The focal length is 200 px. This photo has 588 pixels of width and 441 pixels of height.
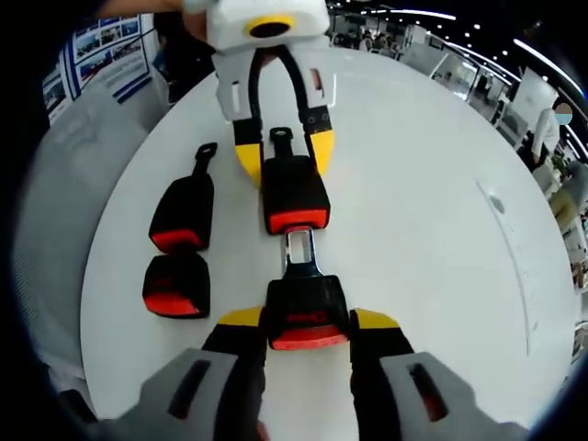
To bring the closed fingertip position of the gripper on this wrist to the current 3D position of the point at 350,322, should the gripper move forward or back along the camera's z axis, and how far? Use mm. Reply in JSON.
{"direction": "back", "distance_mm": 27}

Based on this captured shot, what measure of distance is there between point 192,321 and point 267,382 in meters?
0.071

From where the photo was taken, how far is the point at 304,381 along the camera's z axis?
99 millimetres

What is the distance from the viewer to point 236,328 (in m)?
0.079

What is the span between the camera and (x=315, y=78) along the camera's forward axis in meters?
0.122

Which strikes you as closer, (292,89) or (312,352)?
(312,352)

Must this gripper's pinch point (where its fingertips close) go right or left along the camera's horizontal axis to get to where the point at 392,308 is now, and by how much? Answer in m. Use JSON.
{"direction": "right", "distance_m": 0.066}

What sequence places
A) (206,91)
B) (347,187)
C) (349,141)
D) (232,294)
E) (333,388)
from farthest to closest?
(206,91), (349,141), (347,187), (232,294), (333,388)

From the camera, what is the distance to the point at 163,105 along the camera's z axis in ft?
4.520

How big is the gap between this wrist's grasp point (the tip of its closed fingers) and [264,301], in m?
0.031

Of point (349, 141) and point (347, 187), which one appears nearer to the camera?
point (347, 187)

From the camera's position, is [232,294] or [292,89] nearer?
[232,294]

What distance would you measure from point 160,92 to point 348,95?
86.90 inches

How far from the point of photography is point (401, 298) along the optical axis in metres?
0.129

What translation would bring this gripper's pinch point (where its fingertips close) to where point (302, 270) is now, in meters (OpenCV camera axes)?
(-0.002, -0.029, 0.010)

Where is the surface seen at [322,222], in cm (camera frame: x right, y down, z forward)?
(1.7, -0.2, 15.1)

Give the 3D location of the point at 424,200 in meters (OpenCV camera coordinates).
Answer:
(0.138, -0.027, 0.182)

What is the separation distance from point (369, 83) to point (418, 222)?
47.0 cm

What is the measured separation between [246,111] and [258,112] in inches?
0.46

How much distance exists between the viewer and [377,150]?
0.737 ft

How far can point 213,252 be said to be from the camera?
0.149 meters

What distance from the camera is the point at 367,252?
0.151 m

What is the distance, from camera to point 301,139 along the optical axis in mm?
230

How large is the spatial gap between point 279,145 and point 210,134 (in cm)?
12.2

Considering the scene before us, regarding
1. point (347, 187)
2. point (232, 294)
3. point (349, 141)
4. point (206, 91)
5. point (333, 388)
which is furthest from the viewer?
point (206, 91)

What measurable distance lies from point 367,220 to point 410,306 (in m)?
0.083

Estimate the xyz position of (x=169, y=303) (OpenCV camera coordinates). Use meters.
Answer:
(-0.086, 0.052, 0.099)
